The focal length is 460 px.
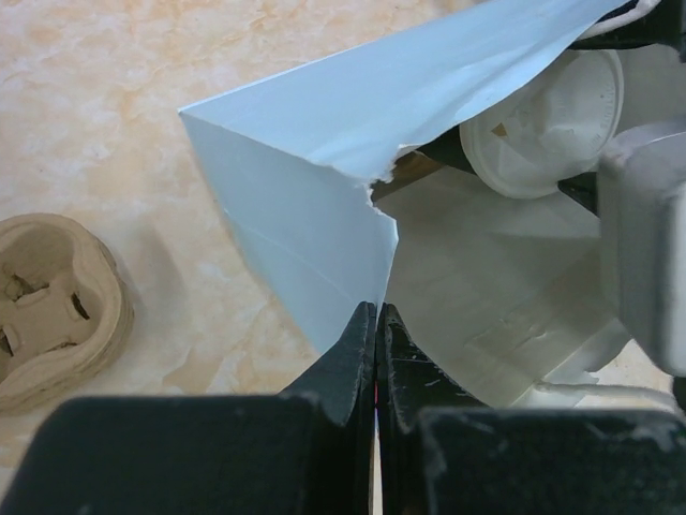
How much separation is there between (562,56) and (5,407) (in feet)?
1.091

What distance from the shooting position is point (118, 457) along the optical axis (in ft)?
0.106

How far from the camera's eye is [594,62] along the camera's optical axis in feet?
0.675

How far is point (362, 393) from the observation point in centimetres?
8.4

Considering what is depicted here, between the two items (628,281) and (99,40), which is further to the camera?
(99,40)

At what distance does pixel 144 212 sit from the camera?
0.377 m

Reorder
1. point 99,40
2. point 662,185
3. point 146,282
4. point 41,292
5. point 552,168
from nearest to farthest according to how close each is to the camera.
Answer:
point 662,185
point 552,168
point 41,292
point 146,282
point 99,40

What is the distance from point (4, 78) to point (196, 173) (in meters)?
0.186

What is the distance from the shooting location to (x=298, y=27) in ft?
1.538

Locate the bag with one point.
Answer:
[291,184]

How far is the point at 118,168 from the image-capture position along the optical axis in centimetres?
39.0

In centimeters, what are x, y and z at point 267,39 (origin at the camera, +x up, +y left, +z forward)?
(21.4, 7.3, 45.9)

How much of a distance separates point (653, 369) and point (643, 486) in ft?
1.370

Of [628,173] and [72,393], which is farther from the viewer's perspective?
[72,393]

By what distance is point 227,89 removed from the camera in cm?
43.0

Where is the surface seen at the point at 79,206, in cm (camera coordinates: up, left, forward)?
(4.0, 20.4, 37.4)

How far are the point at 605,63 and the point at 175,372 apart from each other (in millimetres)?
320

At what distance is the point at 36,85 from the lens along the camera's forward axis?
1.357 ft
